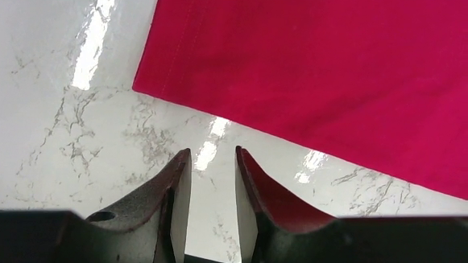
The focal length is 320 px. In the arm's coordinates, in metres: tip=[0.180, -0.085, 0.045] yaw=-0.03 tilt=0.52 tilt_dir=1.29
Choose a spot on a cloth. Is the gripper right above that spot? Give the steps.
Cloth: at (318, 35)
Where the gripper would land: (202, 125)
Error right in the picture: about 0.064 m
Error up in the picture: about 0.051 m
Picture right, in the arm's axes = (cos(yaw), sin(yaw)) = (cos(-0.03), sin(-0.03)) = (1.000, -0.030)
Picture up, in the arm's axes = (-sin(yaw), cos(yaw)) = (0.030, 1.000)
Move = error right * picture right + error up * picture up = 0.064 * (1.000, -0.030) + 0.051 * (0.030, 1.000) = (0.066, 0.049) m
Goal = tip + move = (0.180, -0.085) + (0.066, 0.049) = (0.246, -0.036) m
Length of the move = sqrt(0.066^2 + 0.049^2) = 0.082 m
Lined up (within 0.02 m)? 0.082 >= 0.02, so no
